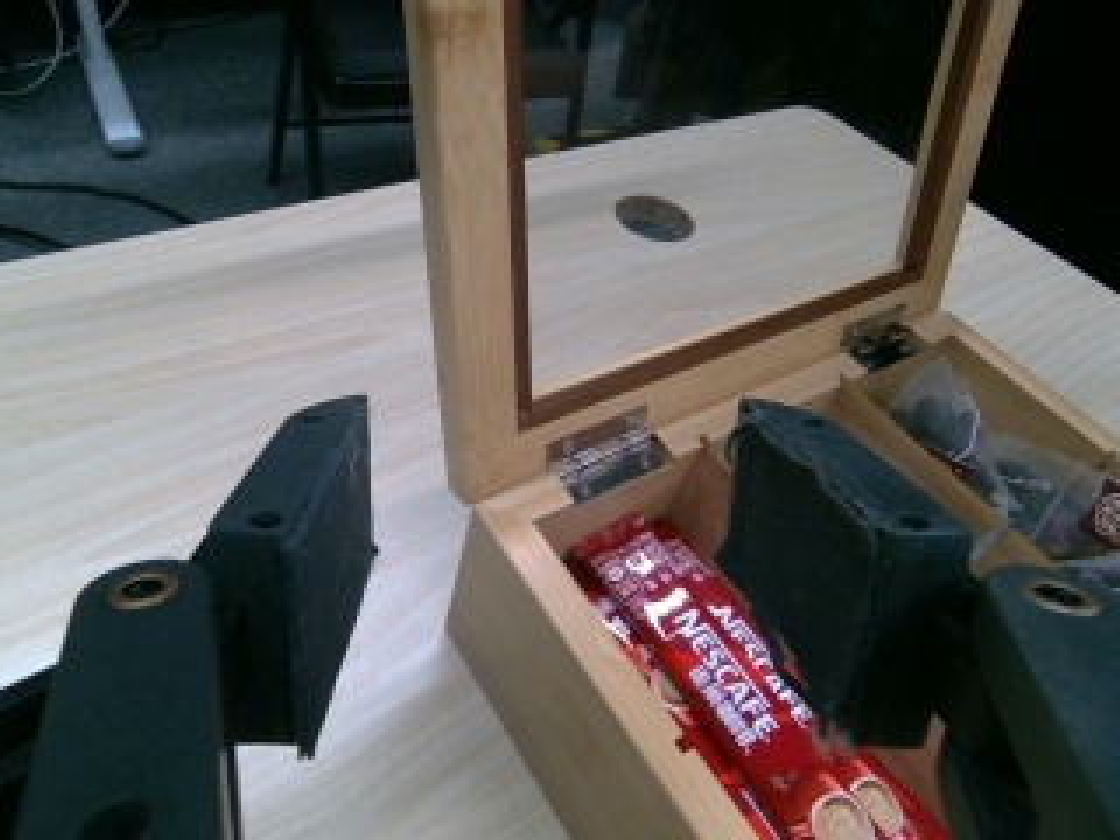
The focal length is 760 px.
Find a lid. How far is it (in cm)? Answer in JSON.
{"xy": [663, 264], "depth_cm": 22.9}
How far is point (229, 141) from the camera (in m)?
1.600
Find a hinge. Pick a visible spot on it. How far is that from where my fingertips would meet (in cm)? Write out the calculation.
Where the fingertips would meet: pixel (554, 470), depth ≈ 11.4 cm
Hinge: pixel (610, 453), depth ≈ 23.4 cm
Forward = object depth − fingertip depth = 23.4 − 11.4 = 12.0 cm
Right of the fingertips ≈ 2.7 cm
Down from the fingertips ≈ 0.3 cm
Distance = √(forward² + right² + down²) = √(12.0² + 2.7² + 0.3²) = 12.3 cm
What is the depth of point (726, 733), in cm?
19.9
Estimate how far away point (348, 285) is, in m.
0.381
